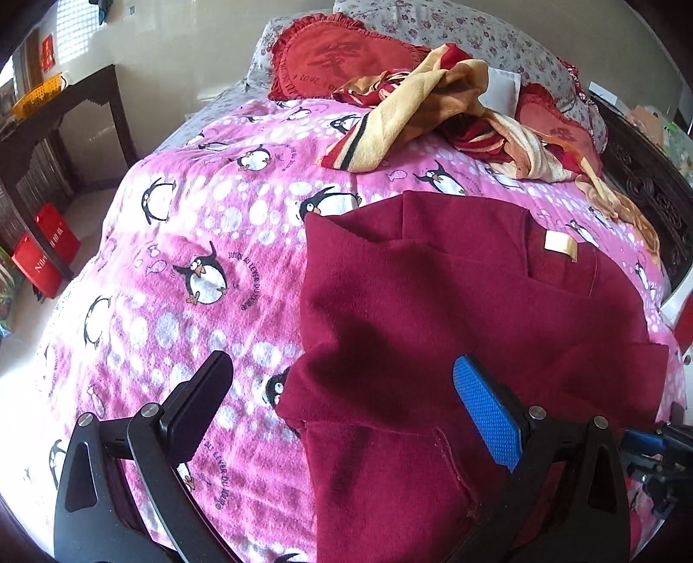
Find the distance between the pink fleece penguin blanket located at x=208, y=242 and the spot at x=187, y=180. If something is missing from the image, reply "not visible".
87 mm
